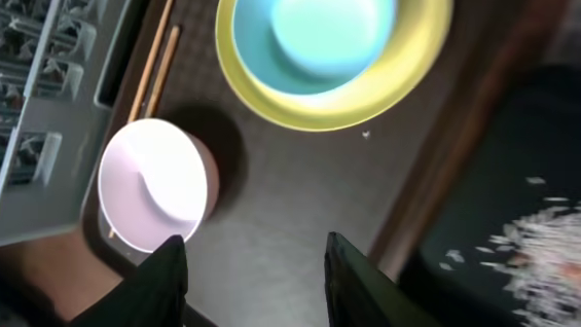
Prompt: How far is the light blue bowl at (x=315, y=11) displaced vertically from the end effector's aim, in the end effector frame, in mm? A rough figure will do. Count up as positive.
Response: 53

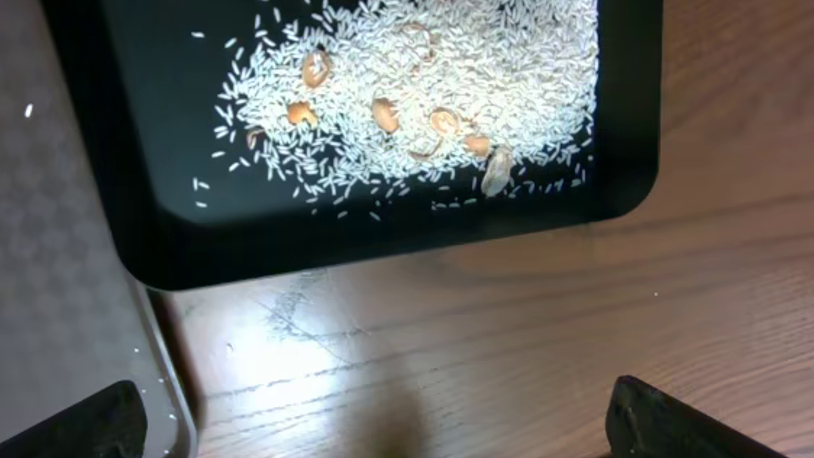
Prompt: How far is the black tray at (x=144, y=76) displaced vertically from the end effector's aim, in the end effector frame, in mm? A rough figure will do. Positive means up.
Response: 52

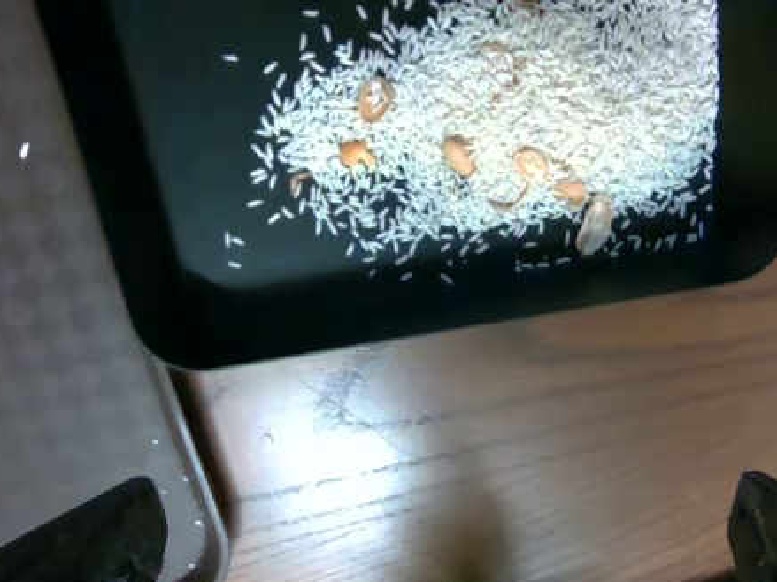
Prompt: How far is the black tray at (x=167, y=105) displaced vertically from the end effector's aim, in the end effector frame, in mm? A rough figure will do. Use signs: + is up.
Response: 52

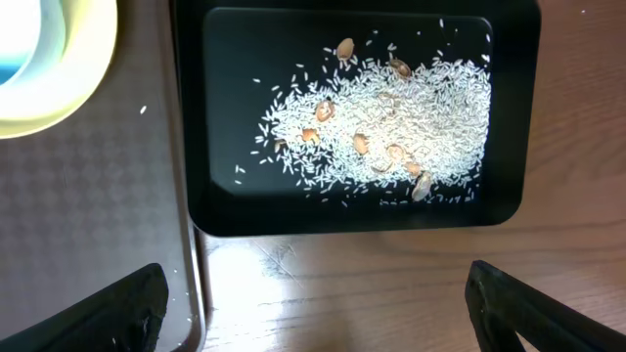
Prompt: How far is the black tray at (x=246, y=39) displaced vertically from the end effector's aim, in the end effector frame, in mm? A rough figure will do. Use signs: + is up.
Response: 64

